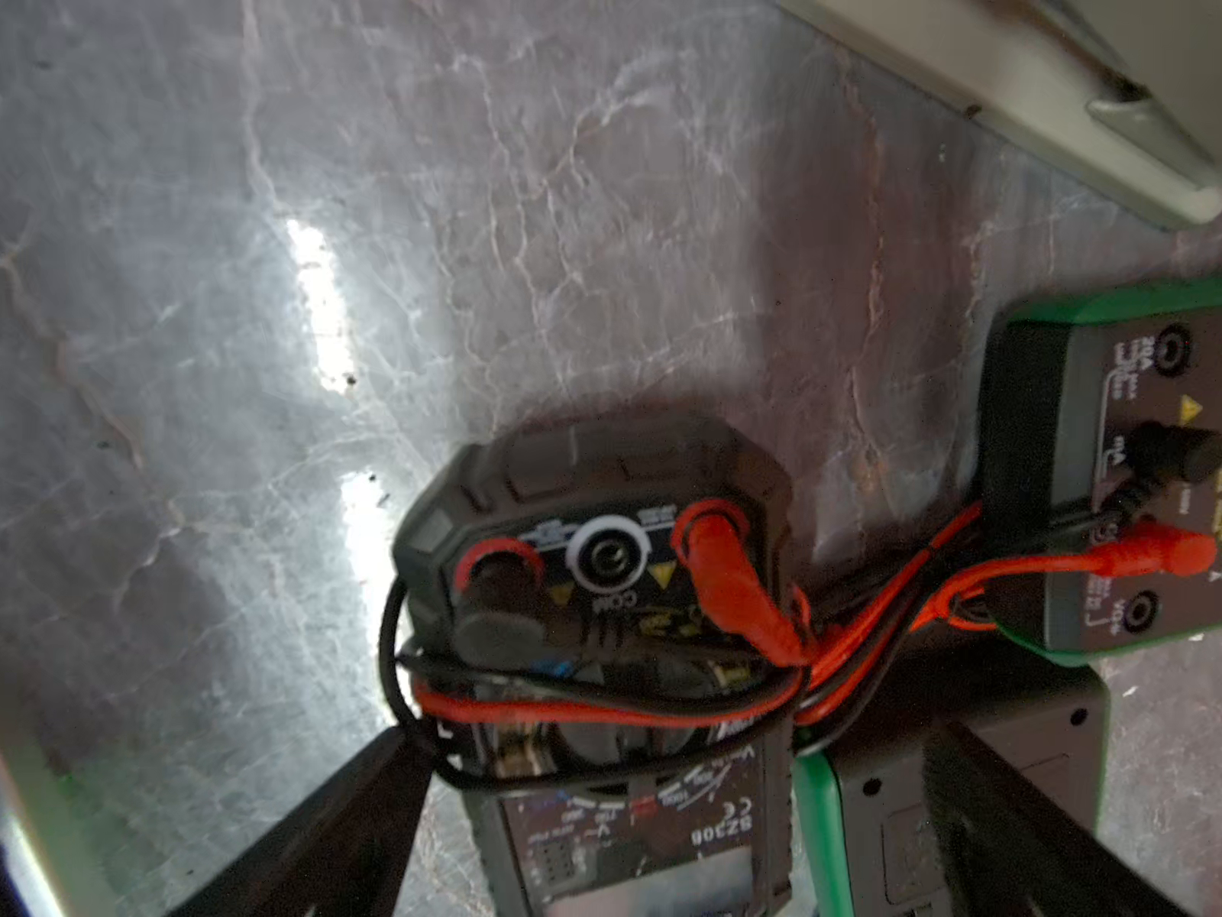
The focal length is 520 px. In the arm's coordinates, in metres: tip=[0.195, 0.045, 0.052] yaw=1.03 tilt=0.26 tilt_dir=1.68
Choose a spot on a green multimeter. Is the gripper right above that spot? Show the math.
Green multimeter: at (1218, 483)
Where the gripper would land: (668, 730)
Error right in the picture ≈ 0.126 m
Error up in the picture ≈ 0.036 m
Picture right, in the arm's axes = (cos(yaw), sin(yaw)) = (cos(1.03), sin(1.03)) = (0.515, 0.857)
Picture up, in the arm's axes = (-sin(yaw), cos(yaw)) = (-0.857, 0.515)
Move = error right · picture right + error up · picture up = 0.126 · (0.515, 0.857) + 0.036 · (-0.857, 0.515) = (0.034, 0.127) m
Target = tip + move = (0.195, 0.045) + (0.034, 0.127) = (0.229, 0.172) m
Length of the move = √(0.034² + 0.127²) = 0.131 m
Lined up (within 0.02 m)? 0.131 ≥ 0.02, so no
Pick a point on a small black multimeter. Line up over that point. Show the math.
Small black multimeter: at (593, 556)
Where the gripper would land: (668, 730)
Error right in the picture ≈ -0.012 m
Error up in the picture ≈ 0.034 m
Picture right, in the arm's axes = (cos(yaw), sin(yaw)) = (cos(1.03), sin(1.03)) = (0.515, 0.857)
Picture up, in the arm's axes = (-sin(yaw), cos(yaw)) = (-0.857, 0.515)
Move = error right · picture right + error up · picture up = -0.012 · (0.515, 0.857) + 0.034 · (-0.857, 0.515) = (-0.035, 0.007) m
Target = tip + move = (0.195, 0.045) + (-0.035, 0.007) = (0.160, 0.052) m
Length of the move = √((-0.035)² + 0.007²) = 0.036 m
Lined up to begin with (within 0.02 m)? 0.036 ≥ 0.02, so no
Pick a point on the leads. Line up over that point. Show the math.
Leads: at (880, 612)
Where the gripper would land: (668, 730)
Error right in the picture ≈ 0.058 m
Error up in the picture ≈ 0.002 m
Picture right, in the arm's axes = (cos(yaw), sin(yaw)) = (cos(1.03), sin(1.03)) = (0.515, 0.857)
Picture up, in the arm's axes = (-sin(yaw), cos(yaw)) = (-0.857, 0.515)
Move = error right · picture right + error up · picture up = 0.058 · (0.515, 0.857) + 0.002 · (-0.857, 0.515) = (0.028, 0.051) m
Target = tip + move = (0.195, 0.045) + (0.028, 0.051) = (0.223, 0.096) m
Length of the move = √(0.028² + 0.051²) = 0.058 m
Lined up to begin with (within 0.02 m)? 0.058 ≥ 0.02, so no
